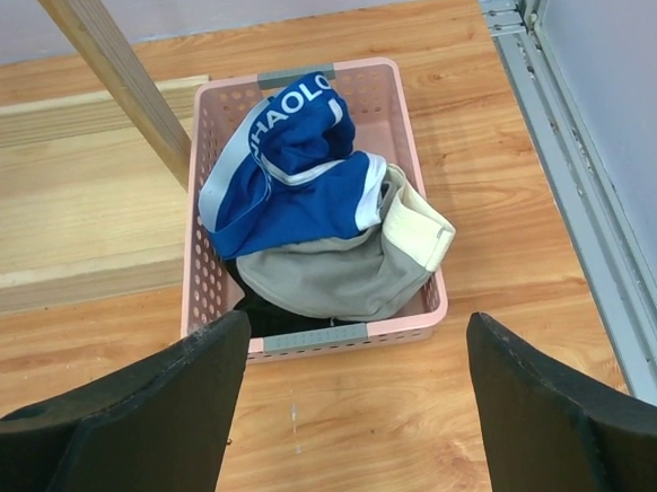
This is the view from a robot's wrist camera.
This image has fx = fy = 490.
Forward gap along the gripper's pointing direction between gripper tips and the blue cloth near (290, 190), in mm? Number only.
250
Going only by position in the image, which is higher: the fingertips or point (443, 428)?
the fingertips
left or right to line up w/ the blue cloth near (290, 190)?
left
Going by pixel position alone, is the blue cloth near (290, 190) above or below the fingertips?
above
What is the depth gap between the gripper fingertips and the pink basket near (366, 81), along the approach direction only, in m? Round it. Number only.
0.40
